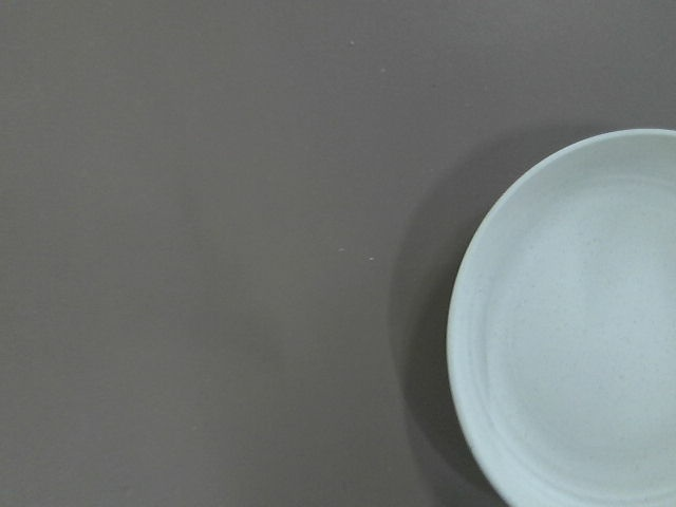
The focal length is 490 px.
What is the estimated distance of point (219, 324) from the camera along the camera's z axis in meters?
0.240

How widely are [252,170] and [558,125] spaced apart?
159 mm

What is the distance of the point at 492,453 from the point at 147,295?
0.591 ft

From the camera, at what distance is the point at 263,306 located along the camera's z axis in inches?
9.52

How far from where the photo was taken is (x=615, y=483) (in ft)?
0.794

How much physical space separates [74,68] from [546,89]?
237mm

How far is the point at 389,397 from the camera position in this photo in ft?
0.804

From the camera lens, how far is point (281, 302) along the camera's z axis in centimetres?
24.2

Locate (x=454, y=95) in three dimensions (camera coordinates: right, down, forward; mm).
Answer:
(59, -82, 251)

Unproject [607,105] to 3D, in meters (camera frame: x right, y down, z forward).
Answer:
(0.141, -0.080, 0.257)

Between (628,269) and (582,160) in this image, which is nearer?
(582,160)

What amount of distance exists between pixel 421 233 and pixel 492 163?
52 millimetres

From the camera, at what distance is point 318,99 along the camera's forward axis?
0.808 ft

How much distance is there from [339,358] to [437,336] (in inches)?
2.00

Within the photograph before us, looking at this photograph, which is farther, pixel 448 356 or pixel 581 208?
pixel 581 208

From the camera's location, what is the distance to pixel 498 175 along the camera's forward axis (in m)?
0.252

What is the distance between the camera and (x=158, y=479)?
23.6 cm

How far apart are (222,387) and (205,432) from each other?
0.91 inches

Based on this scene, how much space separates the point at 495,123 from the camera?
253mm

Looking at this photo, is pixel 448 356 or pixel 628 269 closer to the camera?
pixel 448 356

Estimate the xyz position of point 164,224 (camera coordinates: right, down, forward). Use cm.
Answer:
(-8.5, -1.6, 23.9)
